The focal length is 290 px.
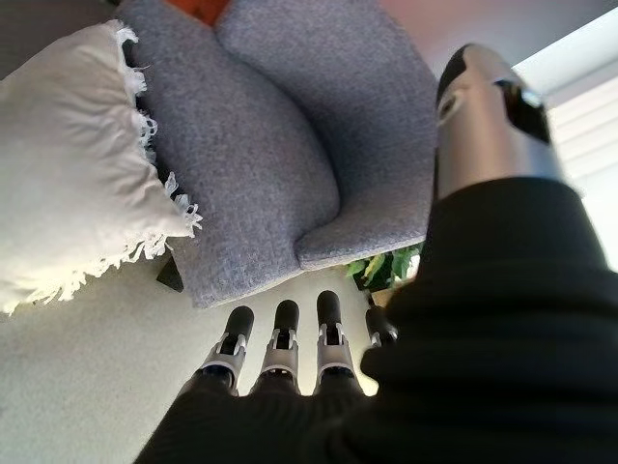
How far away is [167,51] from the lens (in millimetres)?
511

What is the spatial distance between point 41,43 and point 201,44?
0.484m

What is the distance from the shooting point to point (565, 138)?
1.163m

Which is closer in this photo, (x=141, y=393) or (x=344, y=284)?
(x=141, y=393)

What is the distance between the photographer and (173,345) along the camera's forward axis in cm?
71.3

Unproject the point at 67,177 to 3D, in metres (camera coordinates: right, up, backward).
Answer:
(-0.319, 0.081, -0.402)

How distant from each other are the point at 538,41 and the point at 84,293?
126.8 cm

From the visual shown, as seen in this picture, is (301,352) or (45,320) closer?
(45,320)

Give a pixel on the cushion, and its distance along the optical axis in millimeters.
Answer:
(72, 164), 404 millimeters

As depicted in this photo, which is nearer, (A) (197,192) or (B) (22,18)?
(A) (197,192)

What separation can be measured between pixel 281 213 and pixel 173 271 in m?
0.337

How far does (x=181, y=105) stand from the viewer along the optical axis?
1.627 ft

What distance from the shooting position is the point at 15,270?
0.454 m

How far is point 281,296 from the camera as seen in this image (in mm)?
1118

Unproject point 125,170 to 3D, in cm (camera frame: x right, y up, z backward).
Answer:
(-25.4, 9.5, -42.5)

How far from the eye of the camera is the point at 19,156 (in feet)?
1.333

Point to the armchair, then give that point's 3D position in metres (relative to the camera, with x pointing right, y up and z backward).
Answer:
(261, 146), at (-0.084, 0.188, -0.612)

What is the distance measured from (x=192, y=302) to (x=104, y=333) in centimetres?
24.0

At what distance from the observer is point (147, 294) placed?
696 mm
